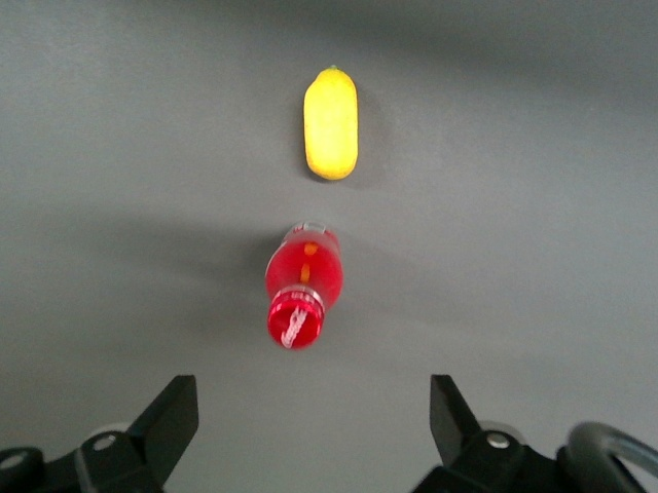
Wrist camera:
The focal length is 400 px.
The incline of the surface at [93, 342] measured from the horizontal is 0 deg.
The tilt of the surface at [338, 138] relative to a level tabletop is 8 deg.
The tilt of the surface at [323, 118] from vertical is 77 deg.
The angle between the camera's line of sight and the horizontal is 79 deg.
